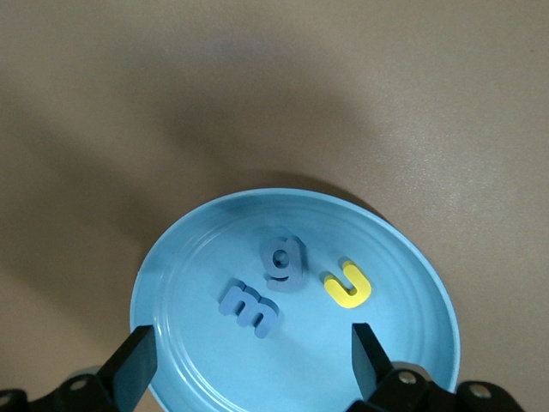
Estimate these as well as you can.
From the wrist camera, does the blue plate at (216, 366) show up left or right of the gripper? Left.
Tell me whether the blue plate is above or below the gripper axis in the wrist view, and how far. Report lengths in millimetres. Down 58 mm.
